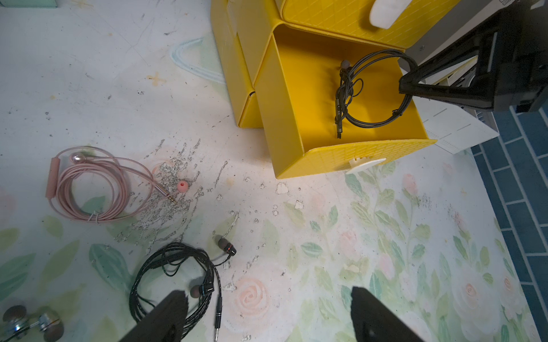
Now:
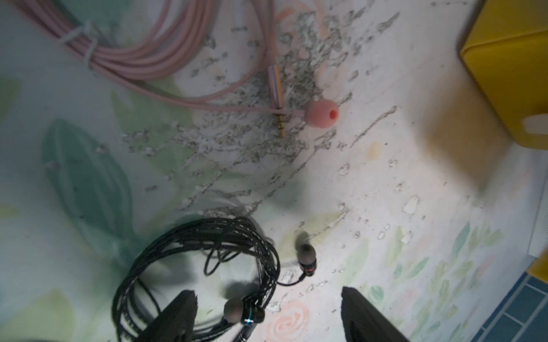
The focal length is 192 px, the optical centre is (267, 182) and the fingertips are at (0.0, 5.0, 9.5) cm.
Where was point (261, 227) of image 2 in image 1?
[191, 244]
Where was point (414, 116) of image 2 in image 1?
[241, 157]
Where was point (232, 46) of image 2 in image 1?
[140, 190]
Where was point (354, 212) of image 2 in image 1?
[243, 211]
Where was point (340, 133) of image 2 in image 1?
[204, 186]
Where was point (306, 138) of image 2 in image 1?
[189, 197]
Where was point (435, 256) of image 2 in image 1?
[339, 202]
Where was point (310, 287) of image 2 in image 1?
[248, 264]
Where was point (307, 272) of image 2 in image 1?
[229, 252]
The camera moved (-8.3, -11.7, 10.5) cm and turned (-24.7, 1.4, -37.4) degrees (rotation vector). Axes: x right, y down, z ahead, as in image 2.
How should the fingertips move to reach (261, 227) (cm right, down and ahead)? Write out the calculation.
In image 1: (191, 244)
Lens distortion: small
With the camera's turn undone = (191, 244) rotated by (24.7, -1.4, 37.4) degrees = (189, 103)
Shift in y = 103 - 227 = -124 px
Pixels from centre = 103 - 182 = -79 px
Depth = (focal length * move down - pixels from centre * move ahead) / shift = (192 * (-11.7) - (-79) * 10.5) / (-124) = (-2246.4 - (-829.5)) / (-124) = -1416.9 / (-124) = 11.4 cm
Right of the camera: about -0.4 cm
Down from the camera: about 2.5 cm
From the fingertips = (right, down, depth) - fingertips = (-0.4, 2.5, 11.4) - (0.0, 5.0, 9.5) = (-0.4, -2.5, 1.9) cm
Between the fingers? no
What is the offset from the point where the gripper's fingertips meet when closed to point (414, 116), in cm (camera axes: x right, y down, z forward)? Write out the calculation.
In image 1: (241, 157)
Lens distortion: small
With the camera's turn undone = (241, 157) rotated by (24.7, -1.4, 37.4) degrees = (285, 52)
Shift in x = 285 - 414 = -129 px
Pixels from centre = 285 - 267 = 18 px
Depth = (focal length * move right - pixels from centre * move ahead) / shift = (192 * (-8.3) - 18 * 10.5) / (-129) = (-1593.6 - 189) / (-129) = -1782.6 / (-129) = 13.8 cm
Right of the camera: about 10.6 cm
Down from the camera: about -4.5 cm
From the fingertips = (right, down, depth) - fingertips = (10.6, -4.5, 13.8) - (0.0, 5.0, 9.5) = (10.6, -9.5, 4.3) cm
Between the fingers? no
